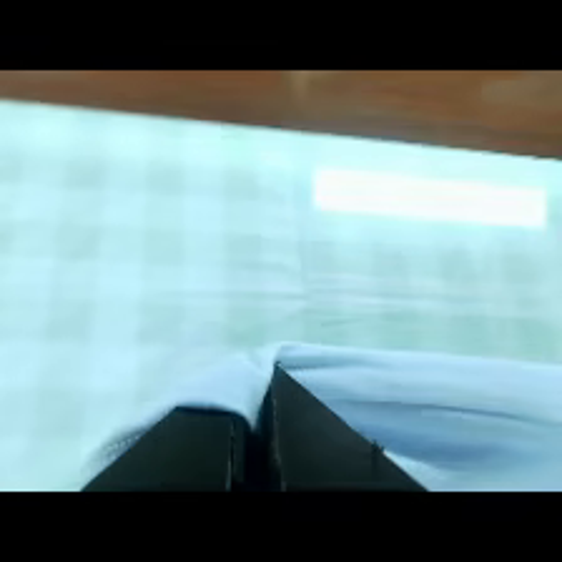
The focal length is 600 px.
The depth of point (289,292) is five hundred seventy millimetres.
The camera is separated from point (219,176) by six hundred eleven millimetres.
The z-distance from the camera to point (372,189) is six hundred fifty millimetres.
Seen from the camera, point (397,242) lies at a depth of six hundred twenty-six millimetres.
